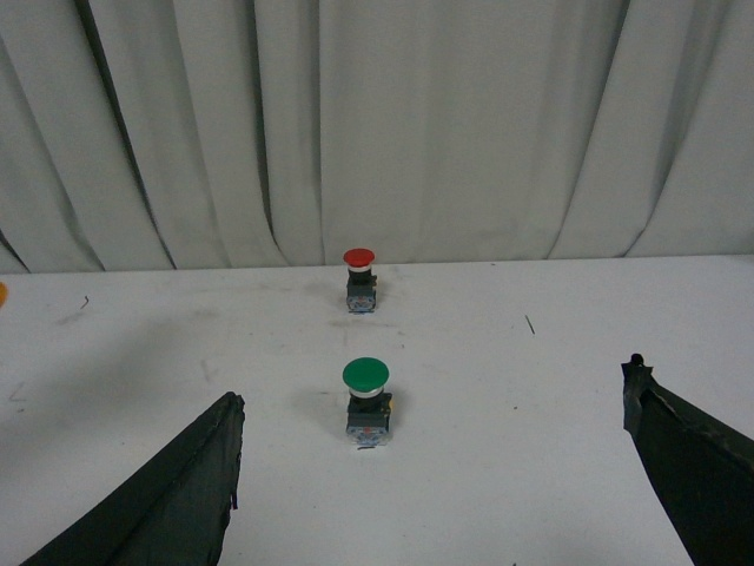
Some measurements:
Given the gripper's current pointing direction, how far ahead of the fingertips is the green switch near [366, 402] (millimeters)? 210
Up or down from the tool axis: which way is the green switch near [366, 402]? down
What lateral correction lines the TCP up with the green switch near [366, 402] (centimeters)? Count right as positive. -2
